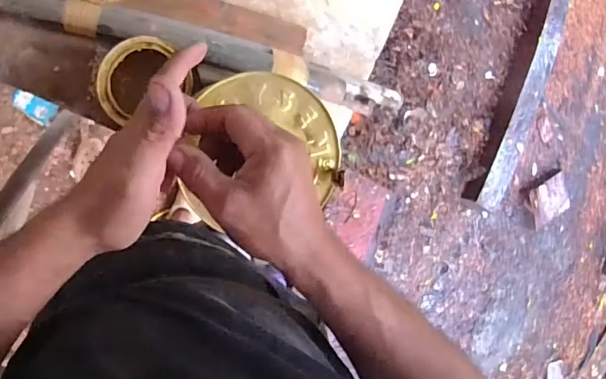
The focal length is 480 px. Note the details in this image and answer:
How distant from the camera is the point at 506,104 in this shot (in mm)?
1891

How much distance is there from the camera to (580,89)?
7.024 ft

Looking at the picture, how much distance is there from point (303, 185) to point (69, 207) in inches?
6.29

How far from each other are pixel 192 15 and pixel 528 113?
171.4 cm

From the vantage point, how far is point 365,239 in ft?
5.444

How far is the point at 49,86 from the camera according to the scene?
1.870ft

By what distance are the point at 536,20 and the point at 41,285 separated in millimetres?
2219

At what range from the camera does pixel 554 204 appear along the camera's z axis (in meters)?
2.015

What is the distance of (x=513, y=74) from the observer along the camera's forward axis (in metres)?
1.920

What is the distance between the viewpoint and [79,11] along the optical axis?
512 millimetres

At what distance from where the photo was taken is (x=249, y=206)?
31.6 cm

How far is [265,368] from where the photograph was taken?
28.1cm

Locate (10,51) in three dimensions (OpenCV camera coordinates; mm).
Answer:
(-385, -192, 539)

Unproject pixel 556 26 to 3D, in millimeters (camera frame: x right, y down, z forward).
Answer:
(1178, -715, 1860)

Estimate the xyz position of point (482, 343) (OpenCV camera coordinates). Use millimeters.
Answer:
(886, 711, 2096)

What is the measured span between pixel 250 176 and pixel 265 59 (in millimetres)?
319
